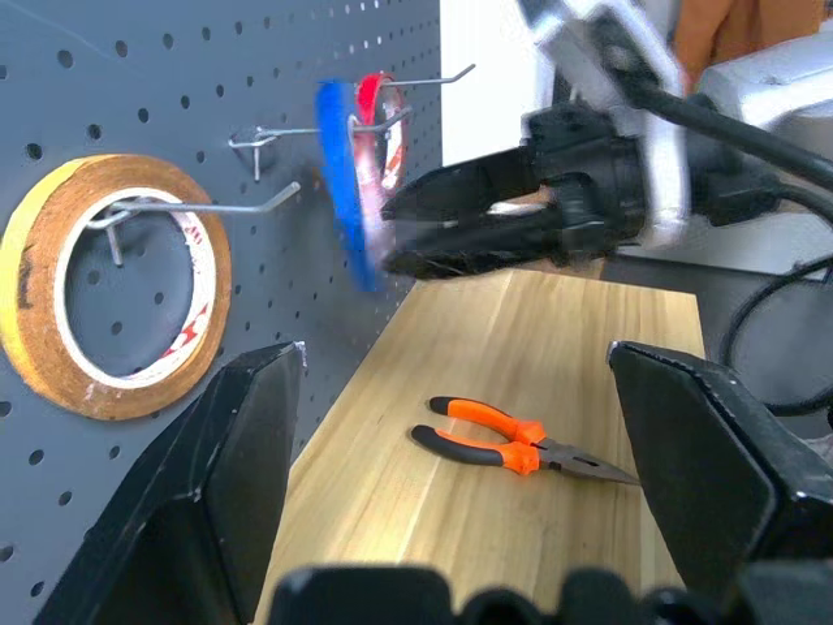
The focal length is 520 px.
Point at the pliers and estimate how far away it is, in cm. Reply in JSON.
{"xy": [530, 452], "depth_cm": 35.6}
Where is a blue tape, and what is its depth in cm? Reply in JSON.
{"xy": [336, 97], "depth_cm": 21.1}
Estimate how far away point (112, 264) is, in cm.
20.1
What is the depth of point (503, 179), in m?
0.246
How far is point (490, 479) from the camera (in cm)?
35.1
